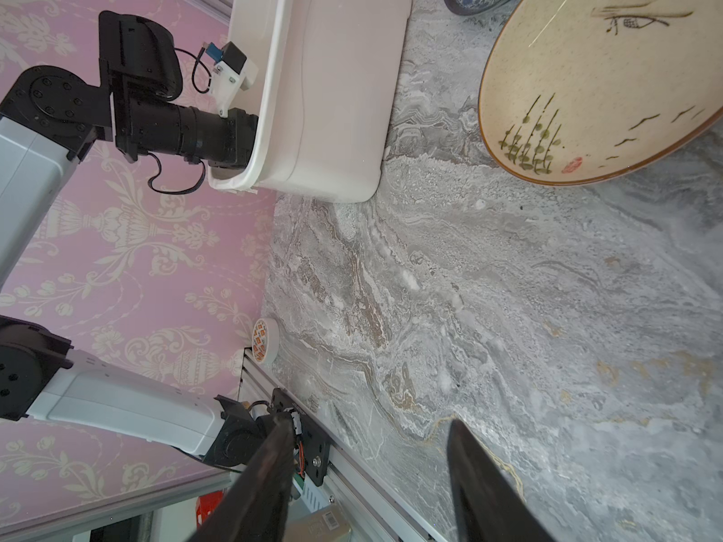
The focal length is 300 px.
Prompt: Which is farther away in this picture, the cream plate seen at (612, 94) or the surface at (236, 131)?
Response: surface at (236, 131)

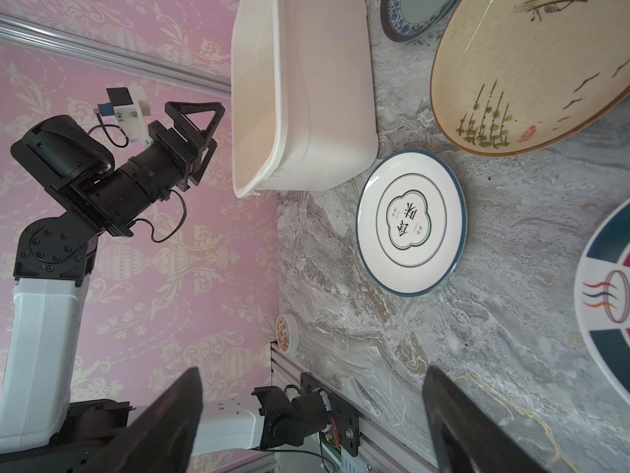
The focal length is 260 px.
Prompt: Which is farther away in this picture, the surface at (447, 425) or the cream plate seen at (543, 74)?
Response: cream plate seen at (543, 74)

